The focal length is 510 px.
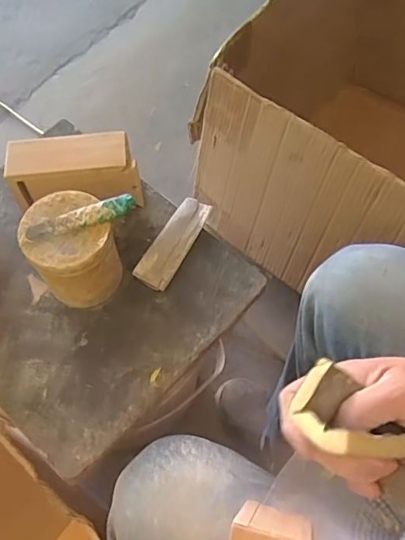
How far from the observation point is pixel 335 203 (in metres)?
0.670

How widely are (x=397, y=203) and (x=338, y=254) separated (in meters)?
0.159

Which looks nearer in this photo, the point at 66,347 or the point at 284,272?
the point at 66,347

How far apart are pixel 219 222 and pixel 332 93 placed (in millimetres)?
410

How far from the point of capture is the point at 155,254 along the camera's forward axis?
538 mm

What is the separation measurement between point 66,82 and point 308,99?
1.797 feet

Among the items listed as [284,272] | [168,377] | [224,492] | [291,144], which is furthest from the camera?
[284,272]

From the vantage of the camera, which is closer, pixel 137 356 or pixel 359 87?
pixel 137 356

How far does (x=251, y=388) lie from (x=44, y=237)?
0.501 meters

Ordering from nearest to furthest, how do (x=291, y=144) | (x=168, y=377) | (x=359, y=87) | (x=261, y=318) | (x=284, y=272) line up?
(x=168, y=377)
(x=291, y=144)
(x=284, y=272)
(x=261, y=318)
(x=359, y=87)

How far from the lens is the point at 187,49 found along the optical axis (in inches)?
46.69

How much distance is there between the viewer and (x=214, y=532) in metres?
0.368

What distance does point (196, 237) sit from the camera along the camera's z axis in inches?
21.80

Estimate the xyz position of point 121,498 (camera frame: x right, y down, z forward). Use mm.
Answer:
(-67, 190, 413)

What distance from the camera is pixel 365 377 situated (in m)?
0.321

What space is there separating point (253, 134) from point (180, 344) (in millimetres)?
333

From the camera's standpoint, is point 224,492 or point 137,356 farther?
point 137,356

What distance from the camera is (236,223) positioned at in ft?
2.634

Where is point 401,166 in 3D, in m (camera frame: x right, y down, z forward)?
(0.413, -0.212, 1.084)

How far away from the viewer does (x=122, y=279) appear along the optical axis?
527 millimetres

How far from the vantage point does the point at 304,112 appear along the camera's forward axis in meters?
1.076

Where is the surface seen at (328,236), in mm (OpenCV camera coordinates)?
(172, -44, 702)

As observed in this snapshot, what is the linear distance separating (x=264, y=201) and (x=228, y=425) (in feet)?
1.134
